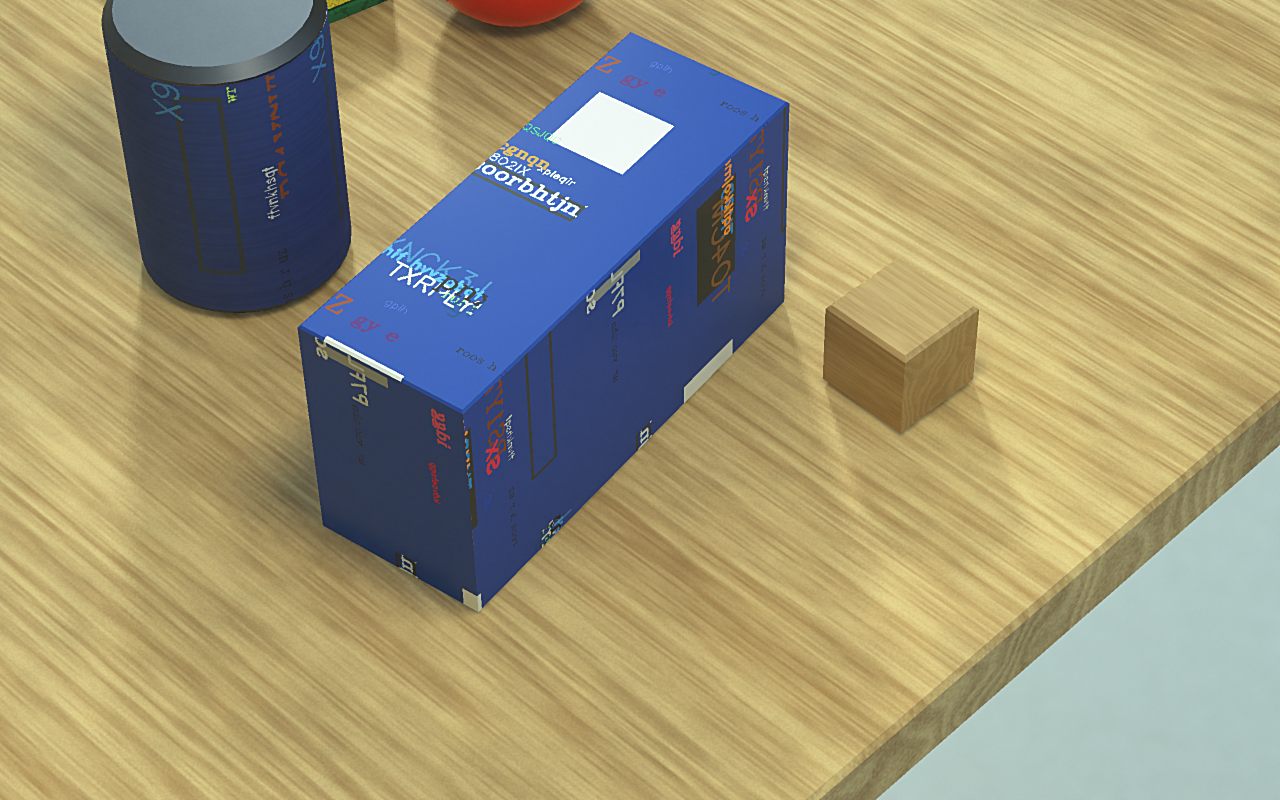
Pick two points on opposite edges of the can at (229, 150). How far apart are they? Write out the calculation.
True span ~ 7.2 cm
Edge pixels: (125, 162), (341, 138)
Span in pixels = sqrt((341 - 125)**2 + (162 - 138)**2) = 217 px
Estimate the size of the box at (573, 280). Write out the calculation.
True span ~ 19.9 cm
Edge pixels: (329, 528), (760, 91)
Span in pixels = sqrt((760 - 329)**2 + (528 - 91)**2) = 614 px
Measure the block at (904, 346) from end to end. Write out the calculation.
True span ~ 5.3 cm
Edge pixels: (838, 300), (961, 386)
Span in pixels = sqrt((961 - 838)**2 + (386 - 300)**2) = 150 px
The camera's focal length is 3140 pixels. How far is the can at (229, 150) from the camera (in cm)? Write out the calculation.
Depth = focal length * true span / span in pixels = 3140 * 7.2 / 217 = 104.2 cm
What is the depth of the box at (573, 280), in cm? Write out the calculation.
Depth = focal length * true span / span in pixels = 3140 * 19.9 / 614 = 101.8 cm
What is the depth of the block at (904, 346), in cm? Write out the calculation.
Depth = focal length * true span / span in pixels = 3140 * 5.3 / 150 = 110.9 cm
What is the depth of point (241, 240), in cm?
105.5
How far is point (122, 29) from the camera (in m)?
1.020
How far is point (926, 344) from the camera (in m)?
1.020
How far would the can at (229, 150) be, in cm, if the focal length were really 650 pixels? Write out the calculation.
Depth = focal length * true span / span in pixels = 650 * 7.2 / 217 = 21.6 cm
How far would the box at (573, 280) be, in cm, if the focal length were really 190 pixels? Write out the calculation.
Depth = focal length * true span / span in pixels = 190 * 19.9 / 614 = 6.2 cm
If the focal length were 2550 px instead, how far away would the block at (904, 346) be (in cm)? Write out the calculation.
Depth = focal length * true span / span in pixels = 2550 * 5.3 / 150 = 90.1 cm
